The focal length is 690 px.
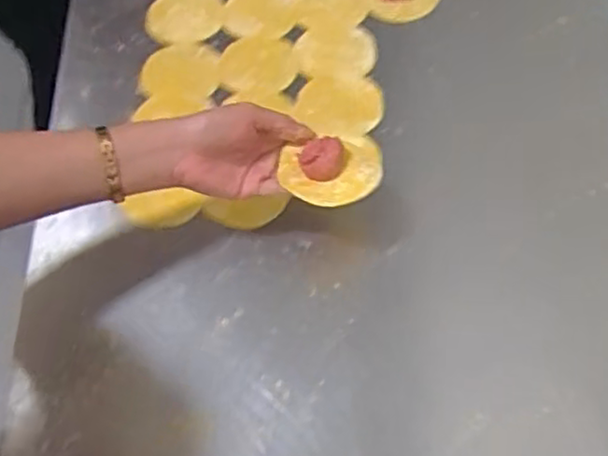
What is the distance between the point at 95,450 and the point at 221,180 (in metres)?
0.229

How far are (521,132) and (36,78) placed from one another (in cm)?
84.2

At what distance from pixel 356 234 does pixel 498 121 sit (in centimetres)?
20.1

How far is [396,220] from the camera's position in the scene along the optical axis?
2.047 feet

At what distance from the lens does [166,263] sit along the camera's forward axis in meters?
0.601

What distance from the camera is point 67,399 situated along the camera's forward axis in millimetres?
549

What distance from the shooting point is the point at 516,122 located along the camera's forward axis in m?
0.689

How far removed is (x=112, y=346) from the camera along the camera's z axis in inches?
22.47

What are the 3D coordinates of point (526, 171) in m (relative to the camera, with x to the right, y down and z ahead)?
(0.214, -0.054, 0.663)

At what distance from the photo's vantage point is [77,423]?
53.9 centimetres

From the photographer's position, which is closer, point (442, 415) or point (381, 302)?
point (442, 415)

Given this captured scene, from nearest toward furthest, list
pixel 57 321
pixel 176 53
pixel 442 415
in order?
pixel 442 415 → pixel 57 321 → pixel 176 53

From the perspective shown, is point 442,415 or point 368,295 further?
point 368,295

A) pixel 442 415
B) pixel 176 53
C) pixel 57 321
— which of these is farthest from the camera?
pixel 176 53

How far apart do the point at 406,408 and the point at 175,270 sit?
0.227 metres

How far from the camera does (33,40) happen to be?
112.5 centimetres

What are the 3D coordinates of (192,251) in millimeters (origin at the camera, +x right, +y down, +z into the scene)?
(-98, 21, 606)

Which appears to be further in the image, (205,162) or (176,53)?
(176,53)

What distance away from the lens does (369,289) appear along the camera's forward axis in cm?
58.2

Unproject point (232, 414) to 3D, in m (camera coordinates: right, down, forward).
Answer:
(-0.056, 0.146, 0.540)

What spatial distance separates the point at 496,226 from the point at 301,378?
231 millimetres

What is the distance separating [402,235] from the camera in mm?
619

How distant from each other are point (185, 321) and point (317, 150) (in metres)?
0.181
